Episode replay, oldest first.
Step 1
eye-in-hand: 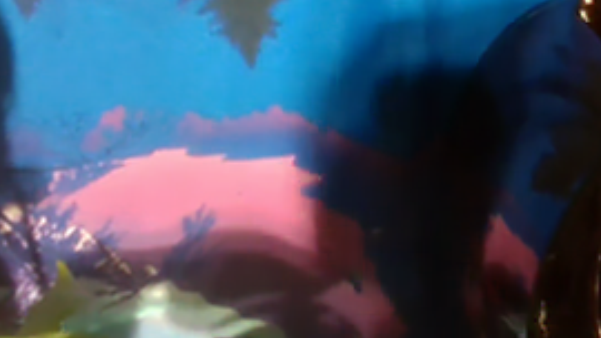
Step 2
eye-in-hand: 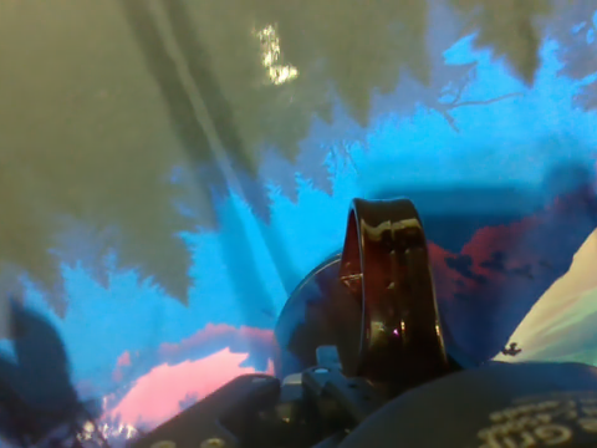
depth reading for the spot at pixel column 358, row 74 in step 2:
36.8 cm
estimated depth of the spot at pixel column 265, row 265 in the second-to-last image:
43.9 cm
